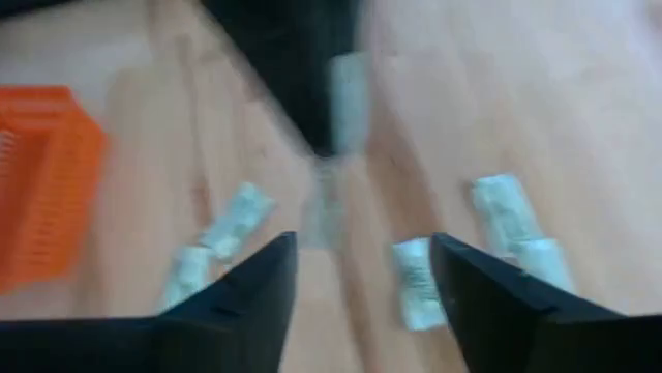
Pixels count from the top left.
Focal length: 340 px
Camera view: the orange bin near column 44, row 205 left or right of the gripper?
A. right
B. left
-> B
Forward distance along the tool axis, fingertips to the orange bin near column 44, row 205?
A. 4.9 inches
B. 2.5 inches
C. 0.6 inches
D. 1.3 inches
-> A
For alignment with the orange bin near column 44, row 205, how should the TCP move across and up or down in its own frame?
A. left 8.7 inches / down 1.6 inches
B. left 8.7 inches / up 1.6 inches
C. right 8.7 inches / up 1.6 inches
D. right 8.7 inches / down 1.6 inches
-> A
